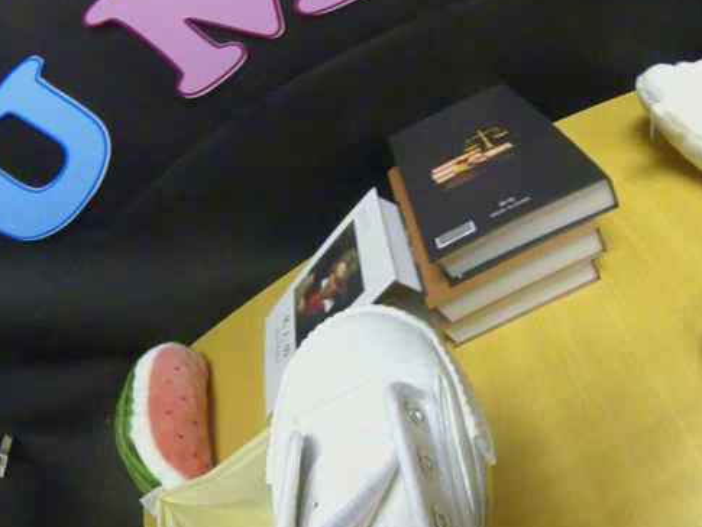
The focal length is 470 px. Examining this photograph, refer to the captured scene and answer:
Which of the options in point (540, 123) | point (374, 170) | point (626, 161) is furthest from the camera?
point (374, 170)

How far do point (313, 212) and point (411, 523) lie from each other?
74.6cm

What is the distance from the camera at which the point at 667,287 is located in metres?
0.367

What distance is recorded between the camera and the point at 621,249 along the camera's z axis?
1.404 feet

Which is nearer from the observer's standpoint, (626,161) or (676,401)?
(676,401)

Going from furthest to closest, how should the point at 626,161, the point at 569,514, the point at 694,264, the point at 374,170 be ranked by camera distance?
the point at 374,170
the point at 626,161
the point at 694,264
the point at 569,514

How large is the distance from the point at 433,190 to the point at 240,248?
46.0 cm

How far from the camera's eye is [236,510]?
13.87 inches

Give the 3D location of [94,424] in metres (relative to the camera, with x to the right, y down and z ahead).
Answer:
(-0.635, 0.375, 0.959)

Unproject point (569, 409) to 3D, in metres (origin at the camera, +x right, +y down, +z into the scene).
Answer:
(0.184, 0.137, 0.352)

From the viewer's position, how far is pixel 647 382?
12.67 inches

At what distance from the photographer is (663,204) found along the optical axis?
431 mm

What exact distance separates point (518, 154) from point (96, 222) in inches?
26.15

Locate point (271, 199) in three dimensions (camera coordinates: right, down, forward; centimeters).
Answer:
(-13.5, -12.7, 78.9)

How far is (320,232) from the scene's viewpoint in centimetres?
84.6

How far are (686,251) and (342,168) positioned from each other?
0.542 metres

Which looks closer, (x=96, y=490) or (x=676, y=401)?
(x=676, y=401)

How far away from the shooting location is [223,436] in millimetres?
641

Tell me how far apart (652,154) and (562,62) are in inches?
12.41

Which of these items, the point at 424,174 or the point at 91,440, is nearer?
the point at 424,174

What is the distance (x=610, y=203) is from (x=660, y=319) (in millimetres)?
127

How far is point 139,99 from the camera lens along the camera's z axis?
630 mm

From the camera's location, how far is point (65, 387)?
2.895 feet
